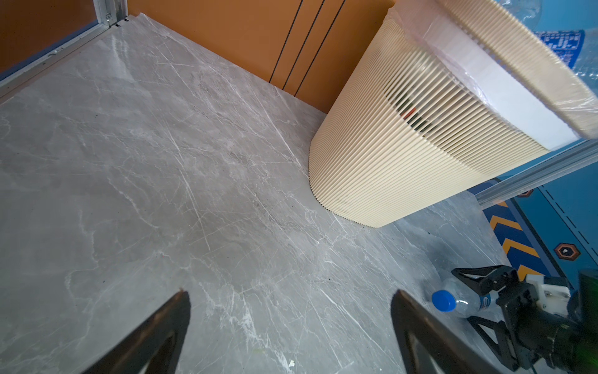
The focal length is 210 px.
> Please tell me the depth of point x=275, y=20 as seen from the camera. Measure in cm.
Approx. 43.9 centimetres.
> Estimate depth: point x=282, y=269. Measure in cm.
Approx. 29.5 centimetres.
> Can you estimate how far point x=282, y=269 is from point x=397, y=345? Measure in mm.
Approx. 209 millimetres.
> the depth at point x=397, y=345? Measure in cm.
Approx. 31.6 centimetres.
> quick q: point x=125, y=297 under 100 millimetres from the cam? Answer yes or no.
No.
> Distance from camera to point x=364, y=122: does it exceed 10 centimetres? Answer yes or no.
Yes.
